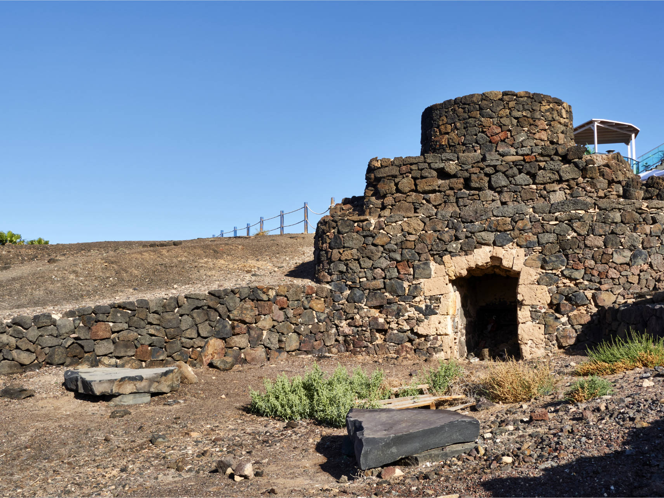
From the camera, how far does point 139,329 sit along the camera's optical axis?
8.87 metres

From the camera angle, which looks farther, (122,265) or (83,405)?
(122,265)

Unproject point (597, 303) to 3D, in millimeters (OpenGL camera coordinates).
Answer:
(4143, -849, -9039)

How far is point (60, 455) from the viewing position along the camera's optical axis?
538cm

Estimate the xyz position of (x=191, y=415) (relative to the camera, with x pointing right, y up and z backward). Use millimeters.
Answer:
(-1616, -1914, -6722)

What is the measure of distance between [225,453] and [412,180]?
5.96 metres

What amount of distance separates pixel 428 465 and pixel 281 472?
1229 mm

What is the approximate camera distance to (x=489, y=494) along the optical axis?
3.94 m

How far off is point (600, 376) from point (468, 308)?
443cm

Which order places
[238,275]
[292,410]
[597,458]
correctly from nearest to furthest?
[597,458]
[292,410]
[238,275]

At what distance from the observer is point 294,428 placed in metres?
6.17

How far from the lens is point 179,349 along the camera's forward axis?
907cm

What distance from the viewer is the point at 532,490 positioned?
390 cm

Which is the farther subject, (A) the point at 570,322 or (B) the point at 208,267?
(B) the point at 208,267

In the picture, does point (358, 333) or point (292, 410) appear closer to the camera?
point (292, 410)

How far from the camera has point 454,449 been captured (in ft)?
15.3

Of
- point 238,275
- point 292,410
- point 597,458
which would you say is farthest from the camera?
point 238,275

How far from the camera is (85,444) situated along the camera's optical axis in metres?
5.67

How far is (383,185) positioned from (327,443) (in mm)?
5452

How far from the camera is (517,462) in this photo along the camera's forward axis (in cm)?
434

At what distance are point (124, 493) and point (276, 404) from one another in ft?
7.41

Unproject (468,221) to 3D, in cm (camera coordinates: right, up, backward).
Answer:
(226, 45, -963)

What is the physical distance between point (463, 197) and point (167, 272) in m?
6.98
